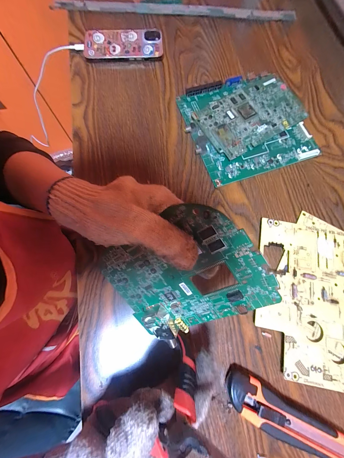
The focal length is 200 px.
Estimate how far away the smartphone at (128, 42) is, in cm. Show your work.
Edges: (84, 44), (162, 44)
True size parallel to the image plane ≈ 15.1 cm
Size in pixels = 162 - 84 = 78 px
Distance from the camera = focal length · true size / size in pixels = 200 · 15.1 / 78 = 38.7 cm
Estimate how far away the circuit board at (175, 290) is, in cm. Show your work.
Edges: (135, 317), (250, 239)
True size parallel to the image plane ≈ 13.3 cm
Size in pixels = √((250 - 135)² + (317 - 239)²) = 139 px
Distance from the camera = focal length · true size / size in pixels = 200 · 13.3 / 139 = 19.1 cm
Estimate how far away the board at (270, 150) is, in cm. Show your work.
Edges: (194, 144), (304, 109)
True size parallel to the image plane ≈ 18.8 cm
Size in pixels = √((304 - 194)² + (144 - 109)²) = 115 px
Distance from the camera = focal length · true size / size in pixels = 200 · 18.8 / 115 = 32.7 cm
